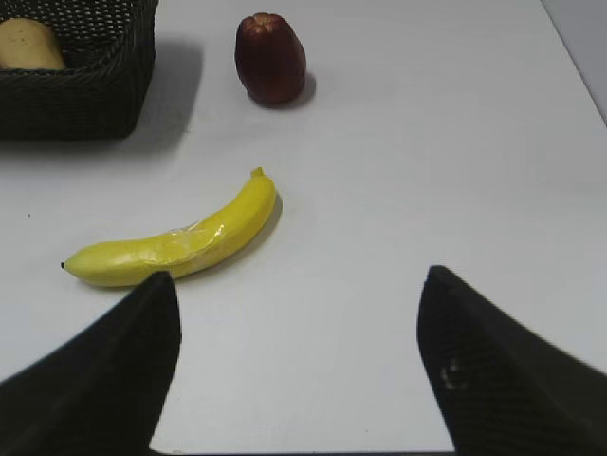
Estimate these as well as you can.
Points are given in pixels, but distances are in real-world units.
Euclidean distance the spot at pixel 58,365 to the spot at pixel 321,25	21.8 inches.
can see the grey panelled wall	No.
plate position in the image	No plate in view.
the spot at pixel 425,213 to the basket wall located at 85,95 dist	12.2 inches.
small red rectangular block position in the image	No small red rectangular block visible.
